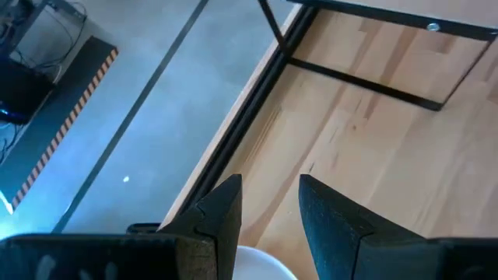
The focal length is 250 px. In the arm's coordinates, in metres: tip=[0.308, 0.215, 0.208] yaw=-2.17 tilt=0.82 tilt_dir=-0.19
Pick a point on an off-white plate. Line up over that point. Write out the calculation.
Off-white plate: at (258, 267)
Where the gripper would land: (332, 221)
Gap right in the picture ~ -0.093 m
Gap up in the picture ~ -0.050 m
Picture right, in the arm's axes = (cos(yaw), sin(yaw)) = (cos(-2.17), sin(-2.17)) = (-0.564, -0.826)
Picture up, in the arm's axes = (-sin(yaw), cos(yaw)) = (0.826, -0.564)
Move = gap right * picture right + gap up * picture up = -0.093 * (-0.564, -0.826) + (-0.050) * (0.826, -0.564) = (0.011, 0.105) m
New position = tip + move = (0.308, 0.215) + (0.011, 0.105) = (0.319, 0.320) m
Distance to move = sqrt(0.011**2 + 0.105**2) = 0.106 m
Lined up before moving (within 0.02 m)? 0.106 >= 0.02, so no
